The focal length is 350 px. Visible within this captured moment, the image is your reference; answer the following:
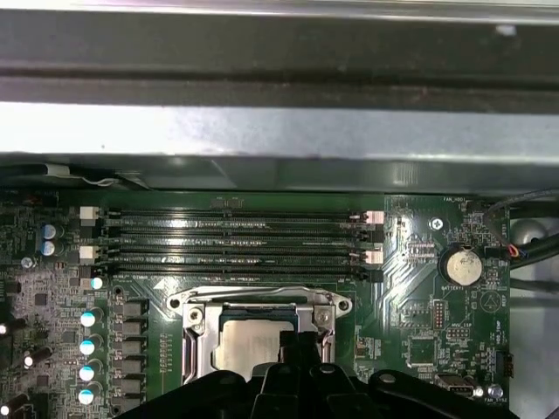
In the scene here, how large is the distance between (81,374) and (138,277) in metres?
0.058

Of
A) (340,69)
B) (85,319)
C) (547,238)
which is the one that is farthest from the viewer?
(547,238)

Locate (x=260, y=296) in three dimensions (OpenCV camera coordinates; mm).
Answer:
(-9, 46, 190)

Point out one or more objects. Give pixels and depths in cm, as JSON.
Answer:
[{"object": "round coin battery", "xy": [459, 267], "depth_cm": 19.0}, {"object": "case wall", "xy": [280, 131], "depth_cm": 4.6}, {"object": "cpu", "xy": [244, 345], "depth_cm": 18.5}]

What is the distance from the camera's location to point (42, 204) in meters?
0.191

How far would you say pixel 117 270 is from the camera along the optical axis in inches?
7.42

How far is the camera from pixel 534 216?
0.695 ft

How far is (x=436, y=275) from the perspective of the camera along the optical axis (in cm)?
19.5

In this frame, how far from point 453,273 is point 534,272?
68mm

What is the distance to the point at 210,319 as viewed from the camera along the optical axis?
0.186 m

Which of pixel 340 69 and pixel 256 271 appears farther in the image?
pixel 256 271

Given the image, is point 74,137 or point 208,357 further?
point 208,357

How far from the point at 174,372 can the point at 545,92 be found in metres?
0.201

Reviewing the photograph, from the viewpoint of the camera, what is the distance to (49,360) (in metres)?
0.190

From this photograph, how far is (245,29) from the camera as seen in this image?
4.5 centimetres

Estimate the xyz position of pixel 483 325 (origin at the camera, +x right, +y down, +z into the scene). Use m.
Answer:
(0.117, 0.064, 0.195)

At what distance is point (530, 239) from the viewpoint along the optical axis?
0.209 m
